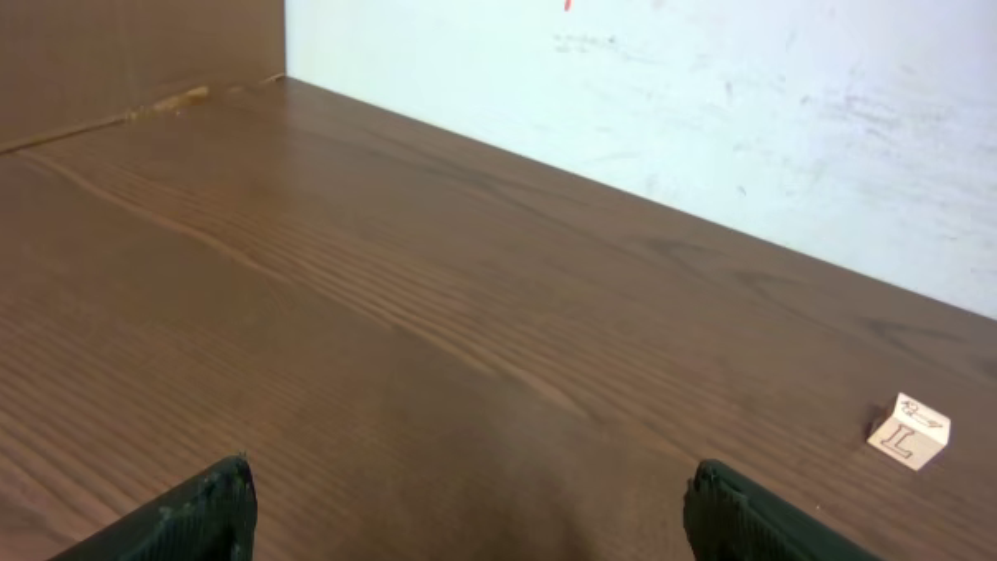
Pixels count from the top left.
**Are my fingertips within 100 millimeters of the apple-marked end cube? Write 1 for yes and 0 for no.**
0

